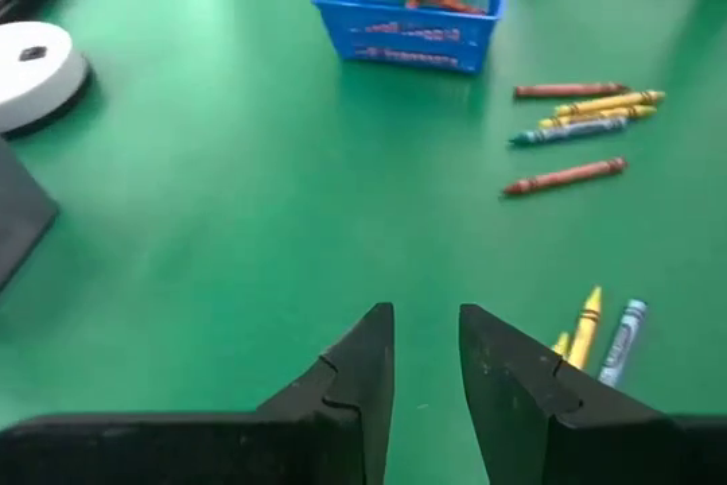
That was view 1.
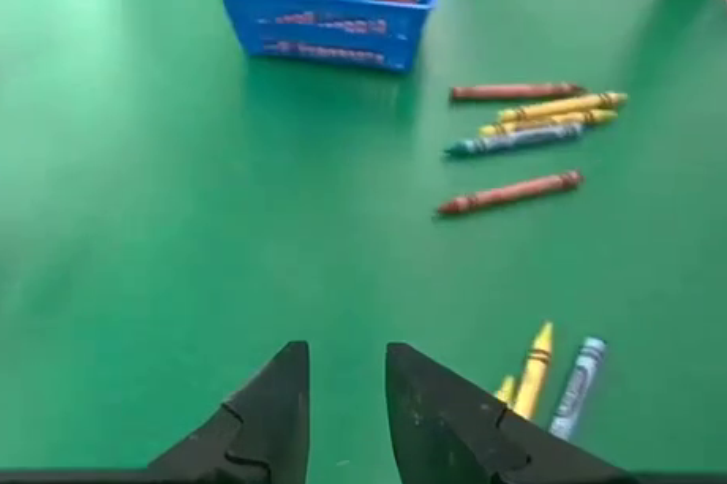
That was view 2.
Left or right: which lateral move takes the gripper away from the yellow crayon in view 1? Left.
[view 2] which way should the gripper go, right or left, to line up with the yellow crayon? Right.
